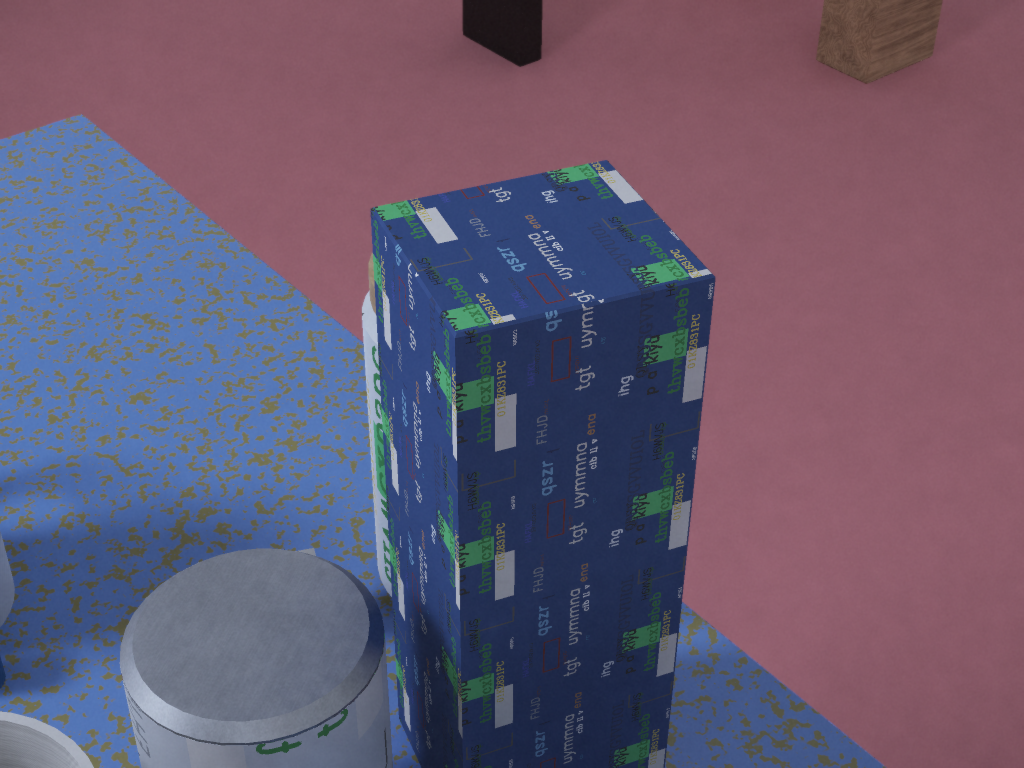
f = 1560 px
Please verify whether the lens is less than 1 m from the box near (x=538, y=466). Return a boolean. -> true
How far from the camera would you say pixel (x=433, y=612) is (metres)? -> 0.465 m
How far is pixel (x=13, y=594) from me, looking through this camera (metres)? -> 0.599 m
Which is nearest the camera out of pixel (x=312, y=731) and pixel (x=93, y=114)? -> pixel (x=312, y=731)
In this image, which is closer: pixel (x=487, y=490) or pixel (x=889, y=145)? -> pixel (x=487, y=490)
How long would a straight line from pixel (x=93, y=114) to the box near (x=538, y=466) be (metres)? -> 2.487 m
What distance separates pixel (x=487, y=490) from pixel (x=312, y=731) (metres)? -> 0.080 m
From this vantage point, how far off is pixel (x=126, y=634) (metres)? -> 0.440 m
